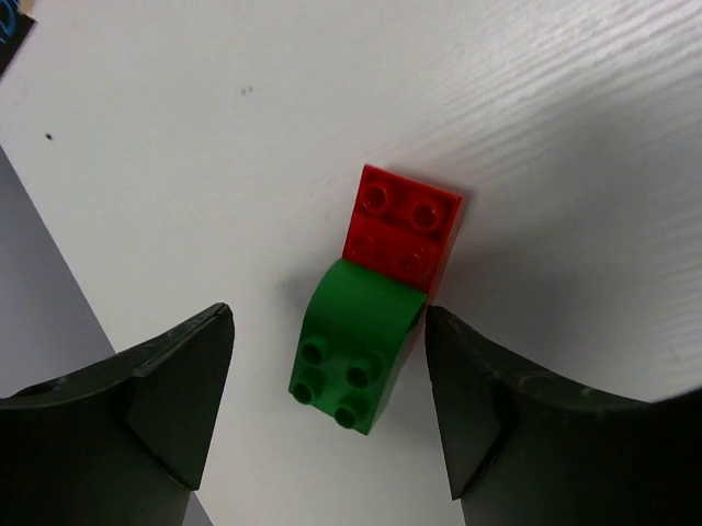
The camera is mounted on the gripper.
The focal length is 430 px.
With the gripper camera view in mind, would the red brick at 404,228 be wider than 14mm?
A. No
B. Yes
B. Yes

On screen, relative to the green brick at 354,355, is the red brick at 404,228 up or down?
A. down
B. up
B. up

